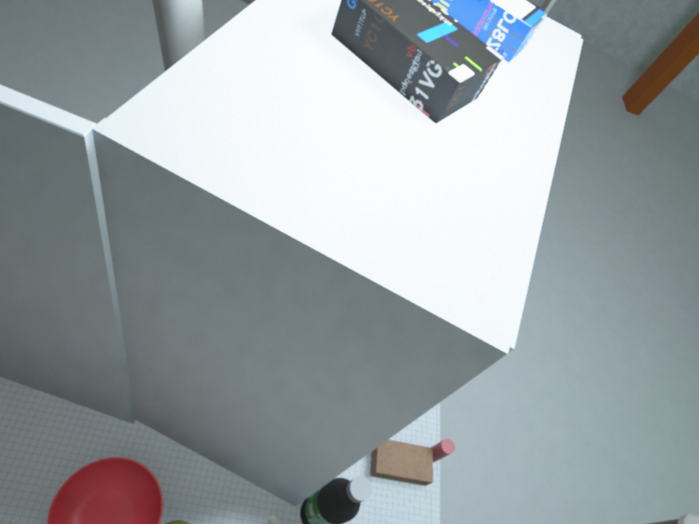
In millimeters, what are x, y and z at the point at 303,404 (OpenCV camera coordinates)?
(-46, 143, 504)

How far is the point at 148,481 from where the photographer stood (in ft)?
2.51

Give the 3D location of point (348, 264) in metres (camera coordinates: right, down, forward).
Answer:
(-0.001, 0.002, 0.319)

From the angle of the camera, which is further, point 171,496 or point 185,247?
point 171,496

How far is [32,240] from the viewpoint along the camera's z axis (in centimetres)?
43.1

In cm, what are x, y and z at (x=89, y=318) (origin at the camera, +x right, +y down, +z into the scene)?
(-27.5, 6.0, 53.0)

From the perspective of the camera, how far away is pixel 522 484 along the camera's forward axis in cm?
165.0

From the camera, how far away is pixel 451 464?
1614mm

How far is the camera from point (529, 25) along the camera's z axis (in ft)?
1.61

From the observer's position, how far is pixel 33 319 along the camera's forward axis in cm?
57.1

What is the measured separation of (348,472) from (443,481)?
32.23 inches

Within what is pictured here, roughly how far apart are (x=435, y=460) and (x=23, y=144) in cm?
82.8

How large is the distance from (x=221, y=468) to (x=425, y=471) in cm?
35.3

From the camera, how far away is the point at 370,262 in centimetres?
32.6

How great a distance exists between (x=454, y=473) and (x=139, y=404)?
1.17 meters

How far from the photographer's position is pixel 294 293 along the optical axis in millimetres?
363

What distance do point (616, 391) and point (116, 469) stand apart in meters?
1.86

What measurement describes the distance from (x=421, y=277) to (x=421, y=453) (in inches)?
26.34

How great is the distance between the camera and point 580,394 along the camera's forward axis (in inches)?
75.54
